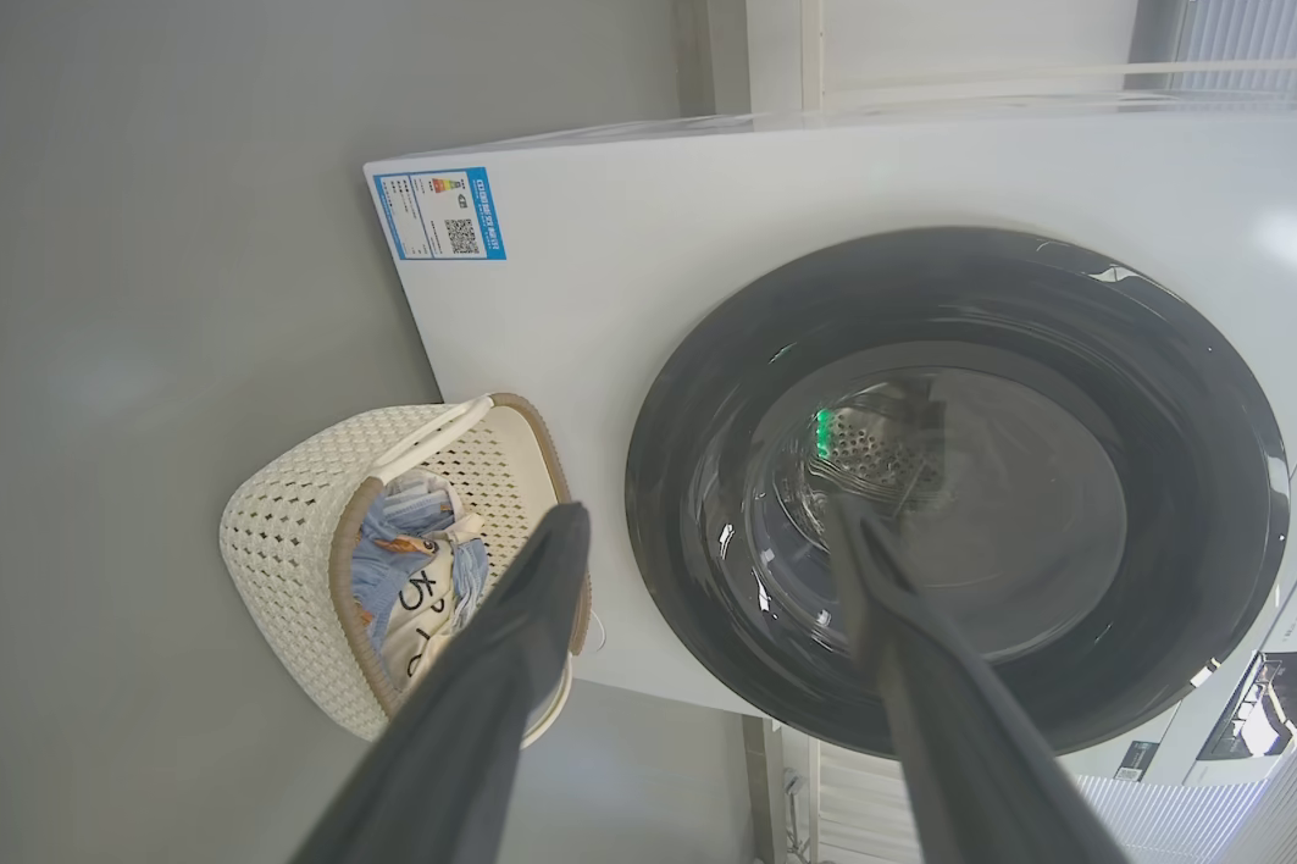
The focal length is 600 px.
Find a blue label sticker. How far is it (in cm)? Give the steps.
Position in the image: (438, 206)
Endpoints: (437, 171), (443, 259)
Size in the image = √((443 − 437)² + (259 − 171)²) = 88 px
True size ≈ 6.3 cm
Depth = focal length × true size / size in the image = 600 × 6.3 / 88 = 43.0 cm
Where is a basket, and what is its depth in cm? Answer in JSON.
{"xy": [292, 581], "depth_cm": 34.8}
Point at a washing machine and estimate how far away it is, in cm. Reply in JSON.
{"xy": [1095, 325], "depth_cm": 34.4}
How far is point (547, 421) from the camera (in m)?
0.51
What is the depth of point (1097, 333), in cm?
34.7
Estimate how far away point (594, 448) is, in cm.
51.4
